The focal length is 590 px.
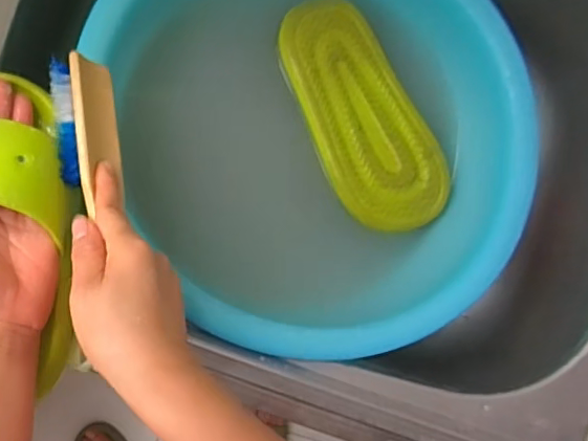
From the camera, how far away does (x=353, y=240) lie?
0.583m

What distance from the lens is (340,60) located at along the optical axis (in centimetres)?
53.9

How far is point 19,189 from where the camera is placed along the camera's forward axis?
0.337 meters

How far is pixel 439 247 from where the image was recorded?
54.2 centimetres

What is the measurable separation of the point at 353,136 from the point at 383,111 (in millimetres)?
35

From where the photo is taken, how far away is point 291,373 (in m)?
0.435

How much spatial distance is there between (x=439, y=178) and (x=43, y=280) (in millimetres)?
359

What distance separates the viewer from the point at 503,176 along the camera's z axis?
0.532 metres

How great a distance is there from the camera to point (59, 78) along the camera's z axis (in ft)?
1.264

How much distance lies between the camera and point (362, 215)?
54.5cm

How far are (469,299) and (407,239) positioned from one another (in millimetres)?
96

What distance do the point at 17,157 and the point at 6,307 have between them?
9.4 centimetres

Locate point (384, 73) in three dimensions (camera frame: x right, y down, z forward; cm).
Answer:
(7.3, -12.8, 55.0)

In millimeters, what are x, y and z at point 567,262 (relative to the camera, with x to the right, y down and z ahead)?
(234, 40, 579)

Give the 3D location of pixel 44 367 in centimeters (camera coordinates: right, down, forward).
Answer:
(-16.3, 9.6, 35.6)

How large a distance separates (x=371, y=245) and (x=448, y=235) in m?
0.069

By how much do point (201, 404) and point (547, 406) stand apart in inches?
11.95

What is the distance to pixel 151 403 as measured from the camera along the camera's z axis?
316 millimetres
